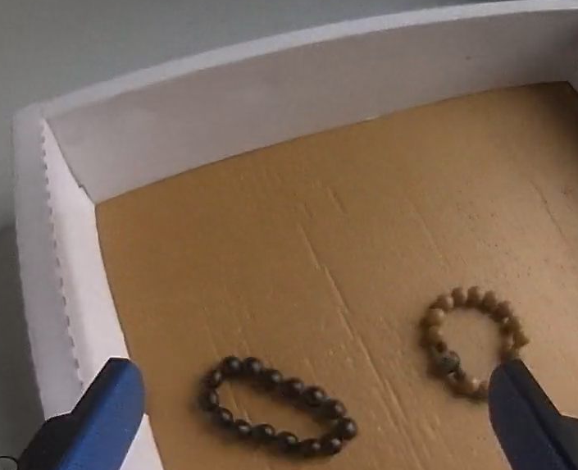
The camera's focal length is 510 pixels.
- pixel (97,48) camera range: 427 mm
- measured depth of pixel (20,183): 238 mm
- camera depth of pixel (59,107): 267 mm
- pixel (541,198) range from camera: 359 mm
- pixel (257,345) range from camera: 297 mm
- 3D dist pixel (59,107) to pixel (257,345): 183 mm
